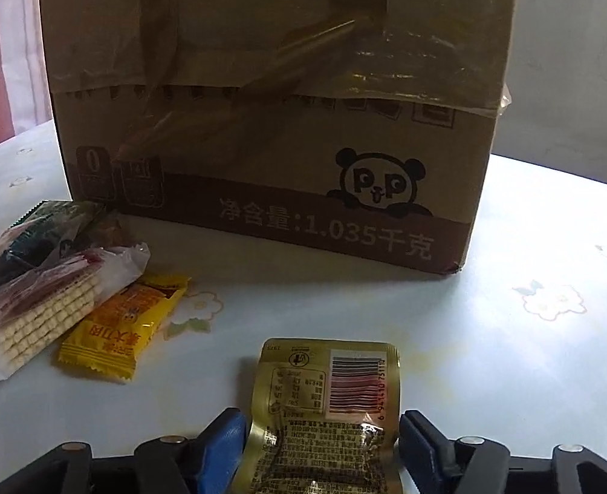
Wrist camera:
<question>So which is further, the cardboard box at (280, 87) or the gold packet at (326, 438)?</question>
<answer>the cardboard box</answer>
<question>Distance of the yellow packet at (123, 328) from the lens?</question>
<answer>approximately 0.195 m</answer>
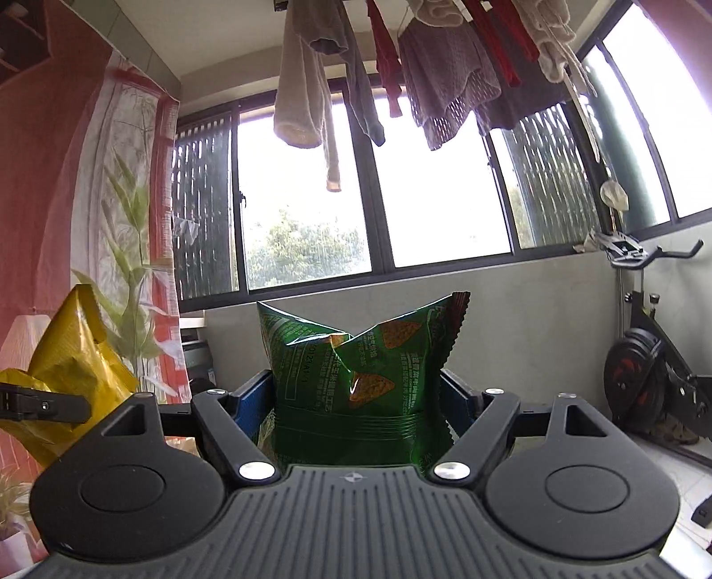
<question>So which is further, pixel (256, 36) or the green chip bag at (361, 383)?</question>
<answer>pixel (256, 36)</answer>
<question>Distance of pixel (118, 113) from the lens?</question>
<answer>approximately 0.641 m</answer>
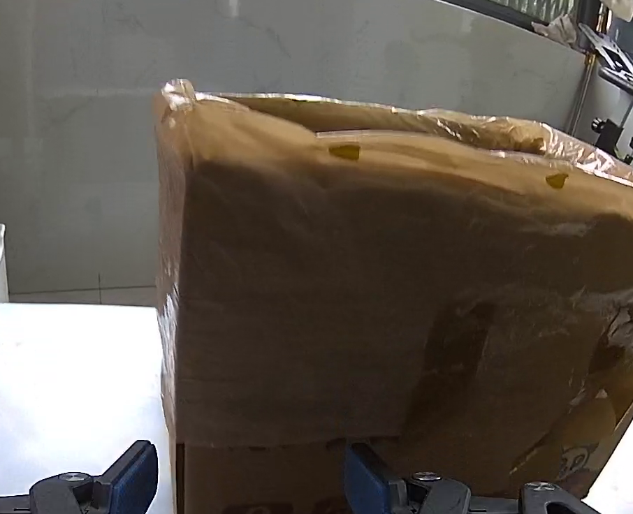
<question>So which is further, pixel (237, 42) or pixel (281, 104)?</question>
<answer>pixel (237, 42)</answer>
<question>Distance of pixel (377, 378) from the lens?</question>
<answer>approximately 0.210 m</answer>
